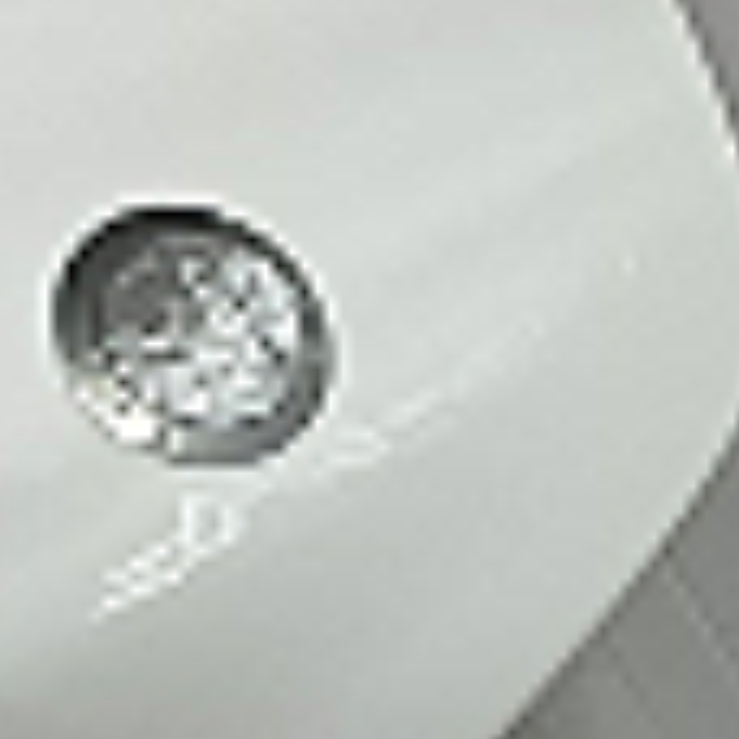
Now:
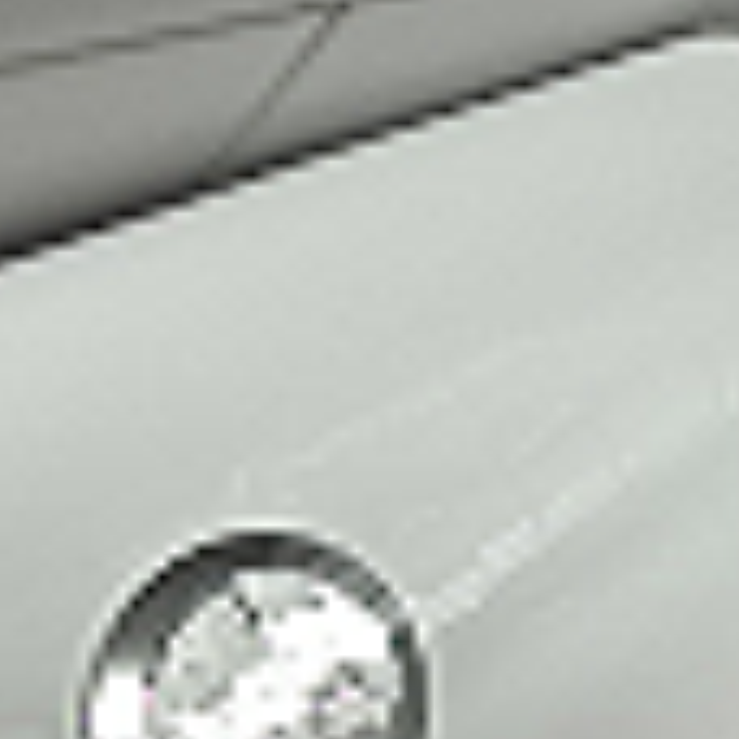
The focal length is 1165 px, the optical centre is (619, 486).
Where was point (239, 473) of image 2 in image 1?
[160, 160]
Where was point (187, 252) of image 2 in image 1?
out of view
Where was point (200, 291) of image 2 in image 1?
[116, 14]
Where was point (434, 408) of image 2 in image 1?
[322, 127]
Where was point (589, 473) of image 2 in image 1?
[460, 193]
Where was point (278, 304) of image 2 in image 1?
[183, 31]
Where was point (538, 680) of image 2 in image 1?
[422, 348]
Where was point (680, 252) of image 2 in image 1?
[534, 23]
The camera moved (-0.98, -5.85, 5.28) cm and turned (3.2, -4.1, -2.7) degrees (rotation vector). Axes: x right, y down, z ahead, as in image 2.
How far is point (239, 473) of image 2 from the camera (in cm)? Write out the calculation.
Same point in image 1: (160, 160)
Lens distortion: small
With the camera's turn undone = (160, 160) rotated by (-3.2, 4.1, 2.7) degrees = (273, 218)
Disparity in y = 218 − 473 = -255 px
Pixels from centre = 218 − 486 = -268 px
Depth = (focal length × move down − pixels from centre × move ahead) ÷ disparity = (1165 × (-5.85) − (-268) × 5.28) ÷ (-255) = (-6815.25 − (-1415.04)) ÷ (-255) = -5400.21 ÷ (-255) = 21.2 cm
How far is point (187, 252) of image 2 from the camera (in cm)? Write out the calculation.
Same point in image 1: out of view, so can't triangulate
Depth by eye ≈ 21.8 cm
